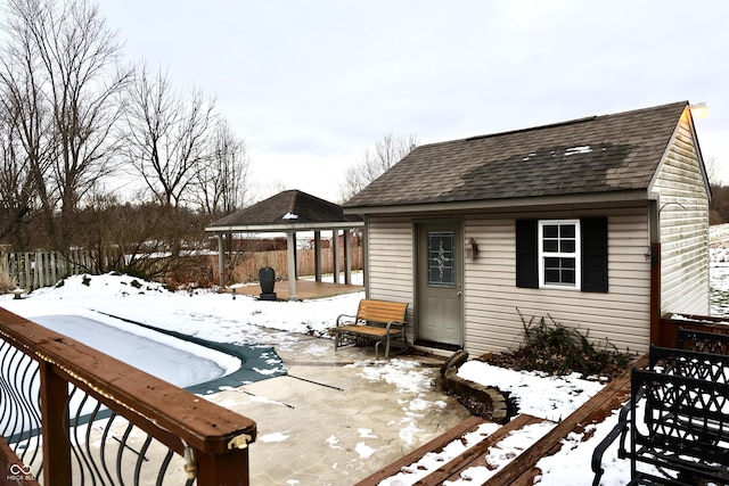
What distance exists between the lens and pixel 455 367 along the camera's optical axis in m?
6.77

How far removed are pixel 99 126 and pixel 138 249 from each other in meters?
6.93

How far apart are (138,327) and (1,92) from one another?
12.9m

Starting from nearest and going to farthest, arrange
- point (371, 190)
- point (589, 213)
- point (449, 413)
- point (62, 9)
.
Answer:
1. point (449, 413)
2. point (589, 213)
3. point (371, 190)
4. point (62, 9)

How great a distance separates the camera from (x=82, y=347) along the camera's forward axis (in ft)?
5.21

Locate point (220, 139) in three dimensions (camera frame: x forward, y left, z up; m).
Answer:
(25.80, 7.80, 5.61)

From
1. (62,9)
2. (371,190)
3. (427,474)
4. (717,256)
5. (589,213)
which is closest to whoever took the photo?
(427,474)

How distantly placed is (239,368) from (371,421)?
3078mm

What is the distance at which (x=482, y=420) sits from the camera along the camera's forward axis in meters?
4.95

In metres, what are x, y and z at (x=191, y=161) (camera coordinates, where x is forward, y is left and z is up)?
(24.28, 8.79, 4.18)

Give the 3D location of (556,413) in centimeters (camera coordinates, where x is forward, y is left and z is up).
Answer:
(491, -198, -176)

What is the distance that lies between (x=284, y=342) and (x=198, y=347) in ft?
5.36

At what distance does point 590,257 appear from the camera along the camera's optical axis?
6.59 m

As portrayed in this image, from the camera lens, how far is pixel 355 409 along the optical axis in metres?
5.60

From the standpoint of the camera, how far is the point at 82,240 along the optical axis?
51.8ft

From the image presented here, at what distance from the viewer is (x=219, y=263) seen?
16766mm

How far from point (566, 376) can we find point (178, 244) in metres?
14.1

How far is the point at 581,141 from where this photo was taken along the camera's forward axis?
761cm

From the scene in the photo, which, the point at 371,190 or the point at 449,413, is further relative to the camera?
the point at 371,190

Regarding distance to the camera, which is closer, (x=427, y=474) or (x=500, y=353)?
(x=427, y=474)

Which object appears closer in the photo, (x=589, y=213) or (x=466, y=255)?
(x=589, y=213)

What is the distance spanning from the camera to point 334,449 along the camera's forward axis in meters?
4.57

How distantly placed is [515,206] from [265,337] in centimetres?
551
